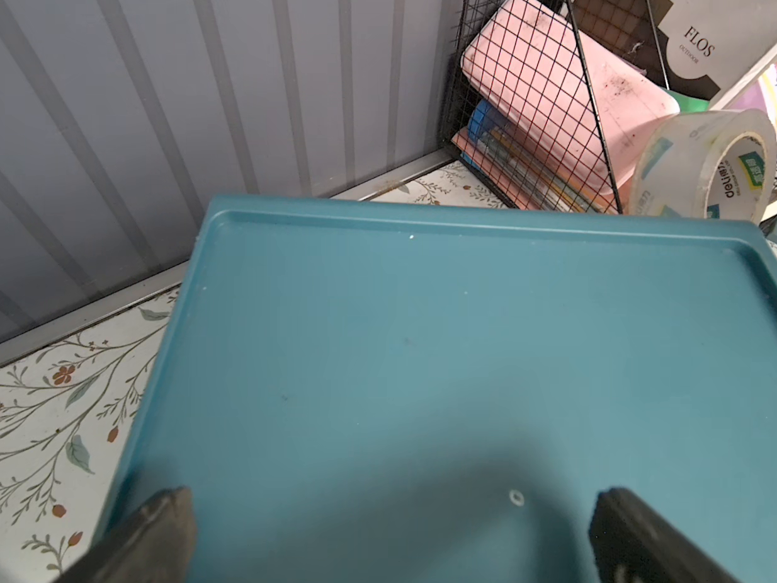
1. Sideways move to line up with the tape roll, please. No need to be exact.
Right: 23 cm.
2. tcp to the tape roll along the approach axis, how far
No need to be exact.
Approx. 24 cm.
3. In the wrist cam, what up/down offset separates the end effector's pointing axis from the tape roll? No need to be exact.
Up: 2 cm.
